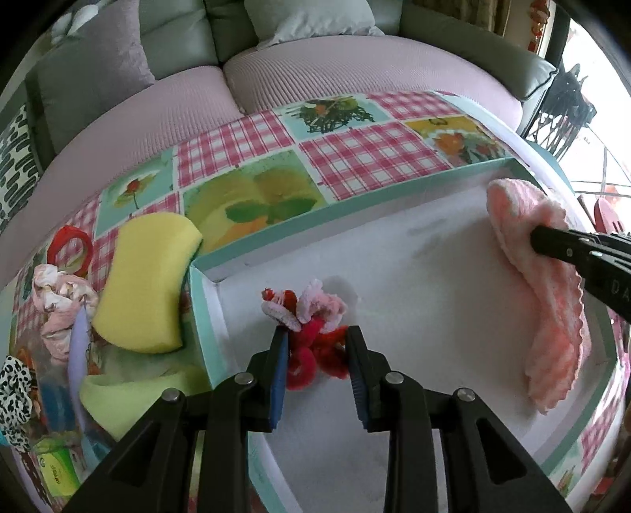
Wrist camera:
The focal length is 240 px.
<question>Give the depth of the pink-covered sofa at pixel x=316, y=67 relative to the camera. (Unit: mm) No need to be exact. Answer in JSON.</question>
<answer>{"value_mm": 324}</answer>
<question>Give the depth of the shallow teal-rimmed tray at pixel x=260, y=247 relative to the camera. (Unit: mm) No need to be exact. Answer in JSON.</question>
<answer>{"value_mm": 143}</answer>
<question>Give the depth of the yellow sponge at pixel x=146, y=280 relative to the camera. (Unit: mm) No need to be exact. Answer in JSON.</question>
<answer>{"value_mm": 127}</answer>
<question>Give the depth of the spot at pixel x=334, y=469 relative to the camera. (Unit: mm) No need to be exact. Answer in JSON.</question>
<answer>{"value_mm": 102}</answer>
